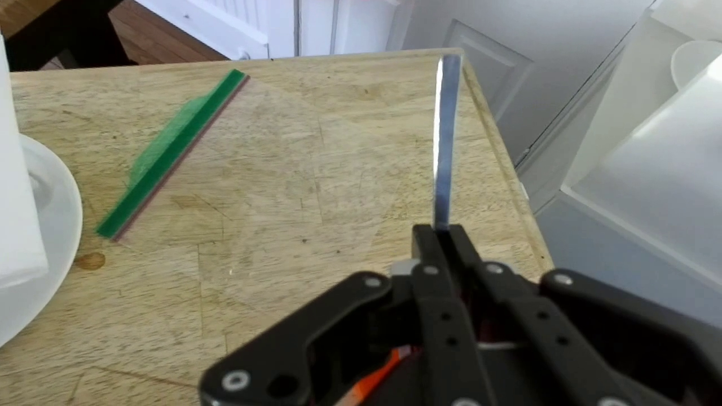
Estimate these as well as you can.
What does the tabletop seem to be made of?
Light-coloured wood
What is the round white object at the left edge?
A plate
depth from camera for the green strip near 175,158
Answer in a sentence.
The range from the camera to the green strip near 175,158 is 31 cm.
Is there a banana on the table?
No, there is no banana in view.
Any idea how far point 315,173 is from the green strip near 175,158? Answer in a sentence.
Point 315,173 and the green strip near 175,158 sit about 10 cm from each other.
